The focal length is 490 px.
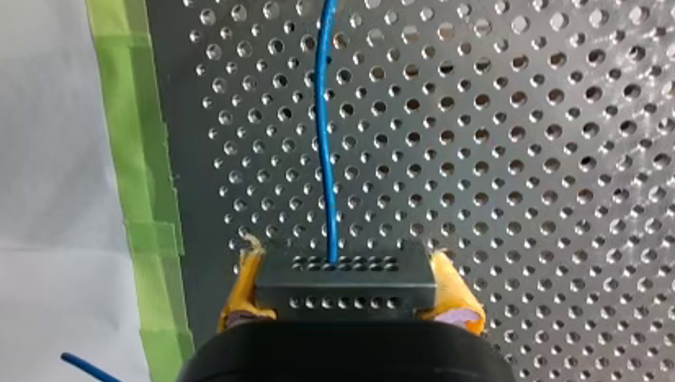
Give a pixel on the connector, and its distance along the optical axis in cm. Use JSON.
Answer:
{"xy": [345, 281], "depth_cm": 11.2}

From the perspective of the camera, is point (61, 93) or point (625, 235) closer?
point (625, 235)

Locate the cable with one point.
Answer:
(326, 133)

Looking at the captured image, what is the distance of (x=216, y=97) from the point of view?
1.040ft

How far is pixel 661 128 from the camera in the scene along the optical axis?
0.926 feet

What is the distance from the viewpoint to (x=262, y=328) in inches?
3.24

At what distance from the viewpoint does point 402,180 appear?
0.315m

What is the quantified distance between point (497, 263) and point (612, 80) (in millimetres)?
127

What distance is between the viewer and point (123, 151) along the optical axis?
0.341 metres

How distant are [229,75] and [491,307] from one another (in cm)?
23.1

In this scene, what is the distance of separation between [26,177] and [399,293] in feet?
1.179

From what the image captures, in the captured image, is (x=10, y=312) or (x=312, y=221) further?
(x=10, y=312)

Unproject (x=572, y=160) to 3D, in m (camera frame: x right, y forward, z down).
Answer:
(0.139, 0.293, -0.018)

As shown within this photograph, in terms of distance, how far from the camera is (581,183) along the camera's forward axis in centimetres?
29.7

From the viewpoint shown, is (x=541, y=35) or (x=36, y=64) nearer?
(x=541, y=35)

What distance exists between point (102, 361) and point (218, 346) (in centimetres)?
39.4

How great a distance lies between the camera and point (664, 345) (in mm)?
322

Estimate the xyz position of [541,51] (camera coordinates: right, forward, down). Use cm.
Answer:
(11.4, 27.7, -7.8)

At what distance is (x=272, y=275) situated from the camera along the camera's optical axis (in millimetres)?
115
